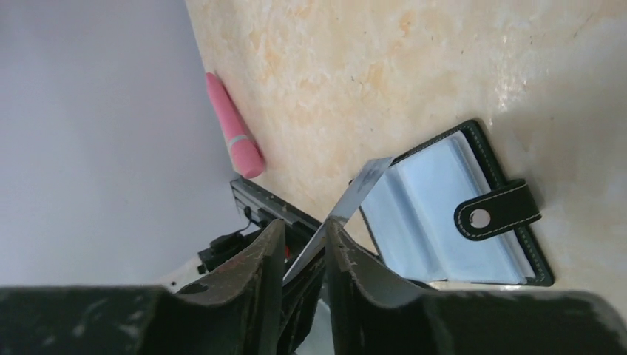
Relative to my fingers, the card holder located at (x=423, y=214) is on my right.
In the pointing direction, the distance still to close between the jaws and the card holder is 0.053 m.
